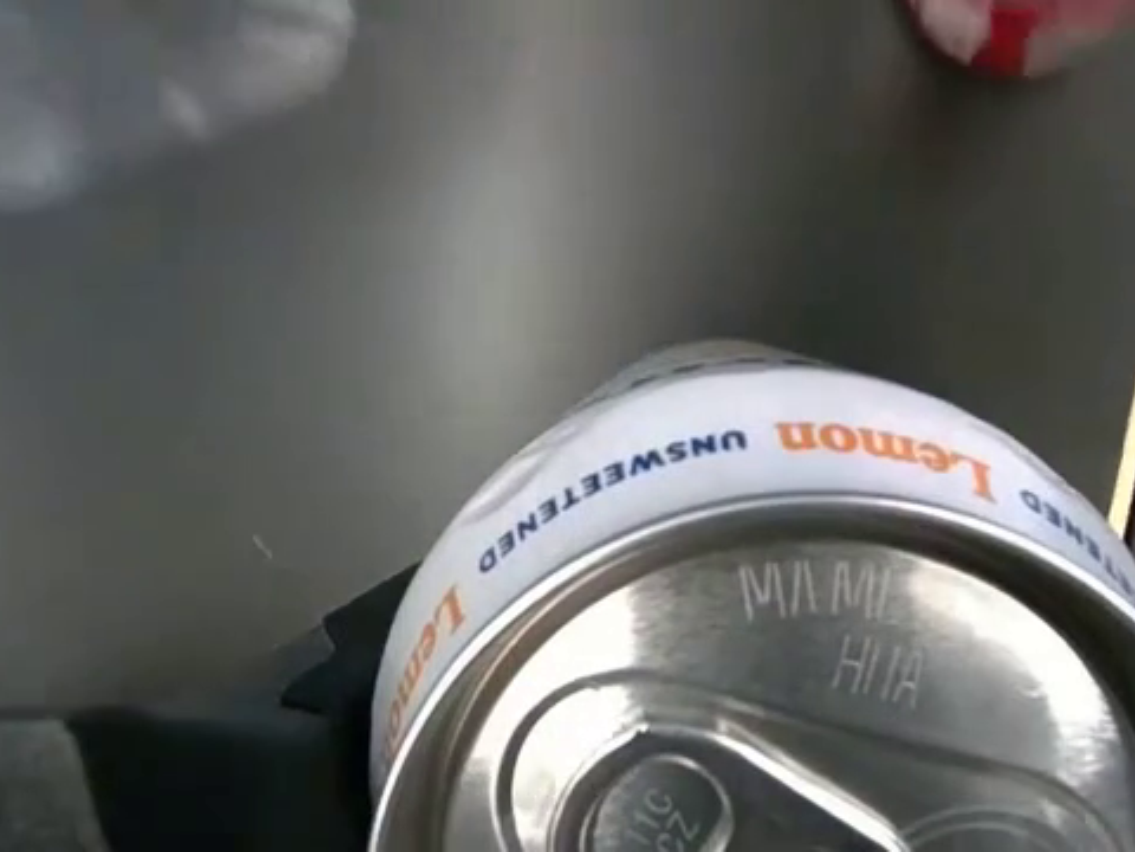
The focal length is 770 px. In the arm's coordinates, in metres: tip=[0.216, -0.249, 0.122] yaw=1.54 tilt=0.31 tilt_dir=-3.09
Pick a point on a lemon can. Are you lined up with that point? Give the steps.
Lemon can: at (805, 652)
Where the gripper would land: (729, 566)
Gap right in the picture: about 0.001 m
Gap up in the picture: about 0.007 m (measured in the arm's xy plane; from this camera angle, the point appears below the landing spot)
Picture right, in the arm's axes = (cos(yaw), sin(yaw)) = (cos(1.54), sin(1.54)) = (0.031, 1.000)
Picture up, in the arm's axes = (-sin(yaw), cos(yaw)) = (-1.000, 0.031)
Move = gap right * picture right + gap up * picture up = 0.001 * (0.031, 1.000) + 0.007 * (-1.000, 0.031) = (-0.007, 0.001) m
Target = tip + move = (0.216, -0.249) + (-0.007, 0.001) = (0.209, -0.248) m
Length of the move = sqrt((-0.007)^2 + 0.001^2) = 0.007 m
Lined up (within 0.02 m)? 0.007 < 0.02, so yes
